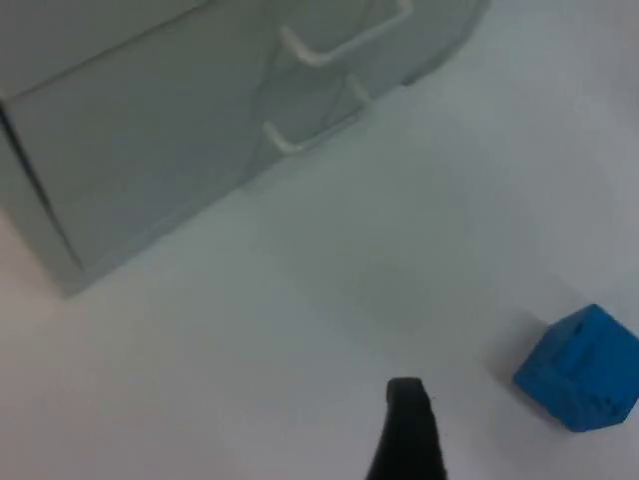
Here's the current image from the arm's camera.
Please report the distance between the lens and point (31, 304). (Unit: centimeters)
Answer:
36 centimeters.
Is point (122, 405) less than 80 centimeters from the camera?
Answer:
Yes.
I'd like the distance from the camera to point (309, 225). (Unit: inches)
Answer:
16 inches.
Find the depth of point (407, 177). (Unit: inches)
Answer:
17 inches.
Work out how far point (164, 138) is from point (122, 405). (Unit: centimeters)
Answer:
15 centimeters.
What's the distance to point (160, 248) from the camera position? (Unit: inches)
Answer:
15 inches.
